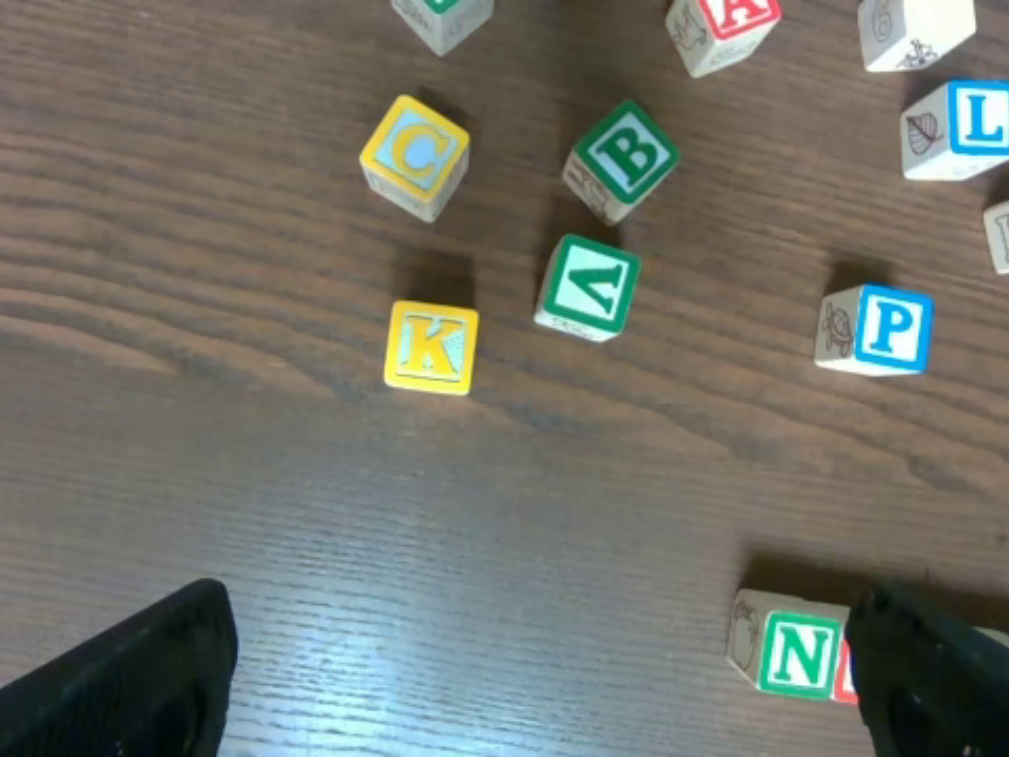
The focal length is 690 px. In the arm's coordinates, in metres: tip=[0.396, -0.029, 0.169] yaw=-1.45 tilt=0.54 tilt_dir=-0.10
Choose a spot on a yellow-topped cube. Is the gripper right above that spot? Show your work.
Yellow-topped cube: at (431, 339)
Where the gripper would land: (473, 495)
Error right in the picture ≈ -0.017 m
Error up in the picture ≈ 0.056 m
Picture right, in the arm's axes = (cos(yaw), sin(yaw)) = (cos(-1.45), sin(-1.45)) = (0.121, -0.993)
Picture up, in the arm's axes = (-sin(yaw), cos(yaw)) = (0.993, 0.121)
Move = error right × picture right + error up × picture up = -0.017 × (0.121, -0.993) + 0.056 × (0.993, 0.121) = (0.054, 0.024) m
Target = tip + move = (0.396, -0.029) + (0.054, 0.024) = (0.450, -0.005) m
Length of the move = √(0.054² + 0.024²) = 0.059 m
Lined up (within 0.02 m)? 0.059 ≥ 0.02, so no
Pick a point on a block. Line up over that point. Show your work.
Block: at (627, 156)
Where the gripper would land: (473, 495)
Error right in the picture ≈ 0.053 m
Error up in the picture ≈ 0.127 m
Picture right, in the arm's axes = (cos(yaw), sin(yaw)) = (cos(-1.45), sin(-1.45)) = (0.121, -0.993)
Picture up, in the arm's axes = (-sin(yaw), cos(yaw)) = (0.993, 0.121)
Move = error right × picture right + error up × picture up = 0.053 × (0.121, -0.993) + 0.127 × (0.993, 0.121) = (0.133, -0.037) m
Target = tip + move = (0.396, -0.029) + (0.133, -0.037) = (0.529, -0.066) m
Length of the move = √(0.133² + (-0.037)²) = 0.138 m
Lined up before moving (within 0.02 m)? 0.138 ≥ 0.02, so no
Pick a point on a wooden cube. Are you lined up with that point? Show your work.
Wooden cube: at (963, 125)
Where the gripper would land: (473, 495)
Error right in the picture ≈ 0.188 m
Error up in the picture ≈ 0.148 m
Picture right, in the arm's axes = (cos(yaw), sin(yaw)) = (cos(-1.45), sin(-1.45)) = (0.121, -0.993)
Picture up, in the arm's axes = (-sin(yaw), cos(yaw)) = (0.993, 0.121)
Move = error right × picture right + error up × picture up = 0.188 × (0.121, -0.993) + 0.148 × (0.993, 0.121) = (0.170, -0.169) m
Target = tip + move = (0.396, -0.029) + (0.170, -0.169) = (0.566, -0.198) m
Length of the move = √(0.170² + (-0.169)²) = 0.240 m
Lined up (within 0.02 m)? 0.240 ≥ 0.02, so no
